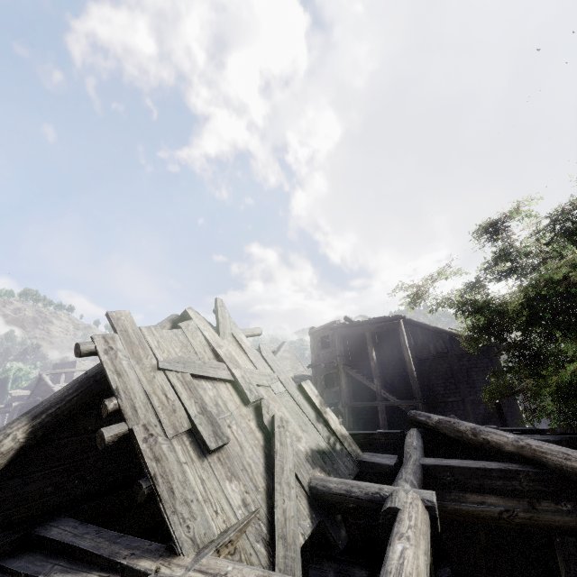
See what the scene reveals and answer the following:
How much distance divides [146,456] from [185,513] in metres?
0.79

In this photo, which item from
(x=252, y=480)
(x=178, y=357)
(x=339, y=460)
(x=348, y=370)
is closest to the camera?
(x=252, y=480)

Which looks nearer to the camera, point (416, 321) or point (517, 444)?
point (517, 444)

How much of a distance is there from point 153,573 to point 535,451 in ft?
19.1

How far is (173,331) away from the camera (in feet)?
18.3

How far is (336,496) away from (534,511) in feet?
10.4

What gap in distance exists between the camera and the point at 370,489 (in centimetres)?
417

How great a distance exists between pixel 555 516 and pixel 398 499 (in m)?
2.86

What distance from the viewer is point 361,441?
8.05 meters

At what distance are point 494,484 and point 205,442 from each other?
4.82 m

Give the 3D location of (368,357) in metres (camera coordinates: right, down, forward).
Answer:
(6.15, 5.32, 22.23)

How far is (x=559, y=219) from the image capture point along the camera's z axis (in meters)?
10.1

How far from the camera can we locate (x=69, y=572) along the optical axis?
2.94 meters

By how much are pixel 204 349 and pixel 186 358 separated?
598mm

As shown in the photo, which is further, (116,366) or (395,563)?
(116,366)

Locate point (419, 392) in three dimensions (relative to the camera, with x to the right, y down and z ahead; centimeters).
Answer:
(820, 651, 1803)

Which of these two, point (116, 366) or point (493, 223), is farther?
point (493, 223)

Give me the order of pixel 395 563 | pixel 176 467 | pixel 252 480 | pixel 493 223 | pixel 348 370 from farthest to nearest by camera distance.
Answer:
pixel 348 370, pixel 493 223, pixel 252 480, pixel 176 467, pixel 395 563

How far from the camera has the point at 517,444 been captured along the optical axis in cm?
514

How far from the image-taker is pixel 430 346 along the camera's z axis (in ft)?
67.5

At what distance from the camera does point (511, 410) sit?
17422 mm

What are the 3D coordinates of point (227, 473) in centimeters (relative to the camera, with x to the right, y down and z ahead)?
(-84, 255, 397)

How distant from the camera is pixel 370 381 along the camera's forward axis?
70.1ft
